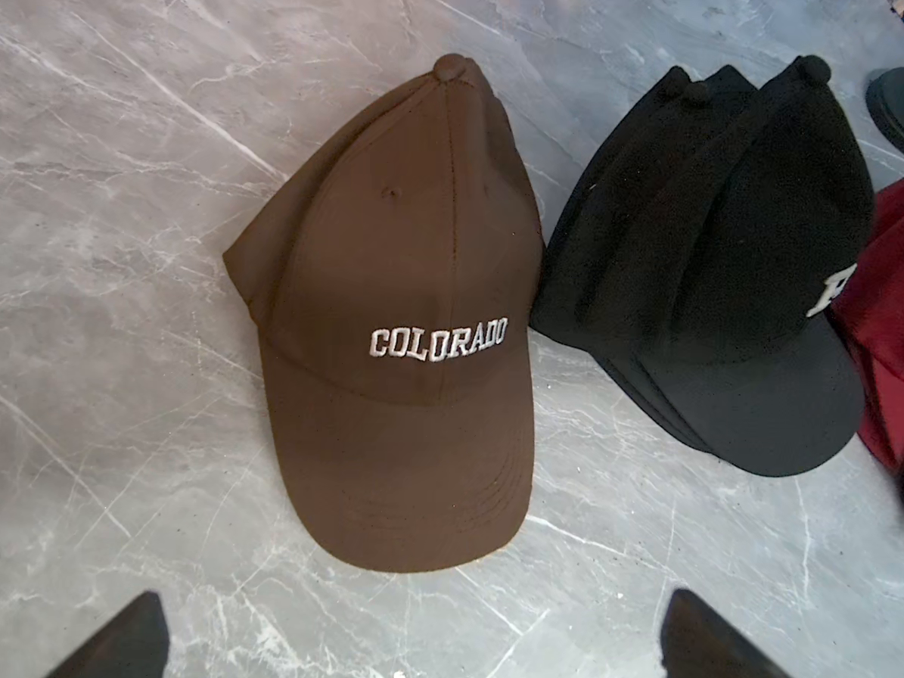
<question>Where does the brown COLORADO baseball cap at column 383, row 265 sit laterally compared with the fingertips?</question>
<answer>17 mm left</answer>
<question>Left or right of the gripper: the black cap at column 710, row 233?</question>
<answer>right</answer>
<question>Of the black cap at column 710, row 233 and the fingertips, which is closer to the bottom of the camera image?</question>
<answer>the fingertips</answer>
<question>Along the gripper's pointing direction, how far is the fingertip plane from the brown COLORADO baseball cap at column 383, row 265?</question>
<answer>163 mm</answer>
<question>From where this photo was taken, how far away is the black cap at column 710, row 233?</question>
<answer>279 mm</answer>
